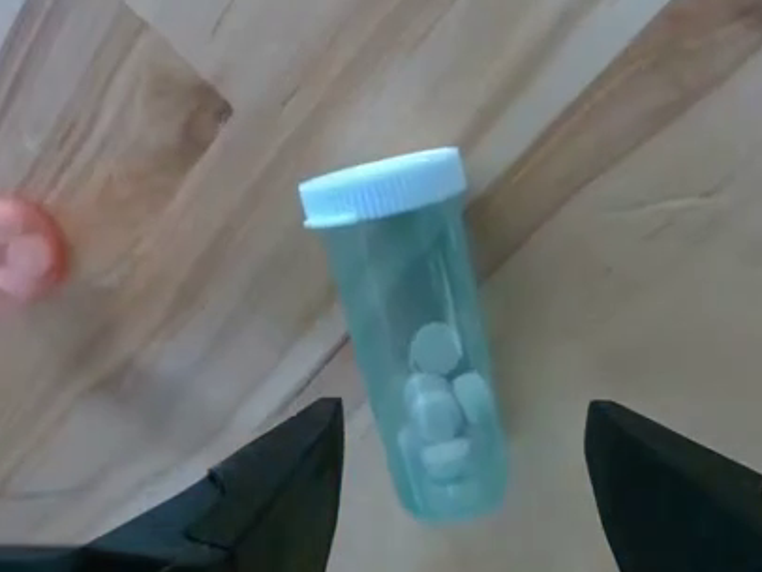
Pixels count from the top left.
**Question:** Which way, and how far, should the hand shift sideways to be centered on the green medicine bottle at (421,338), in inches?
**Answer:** Around 0.4in to the left.

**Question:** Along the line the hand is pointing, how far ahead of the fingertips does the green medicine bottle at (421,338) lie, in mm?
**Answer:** Approximately 7mm.

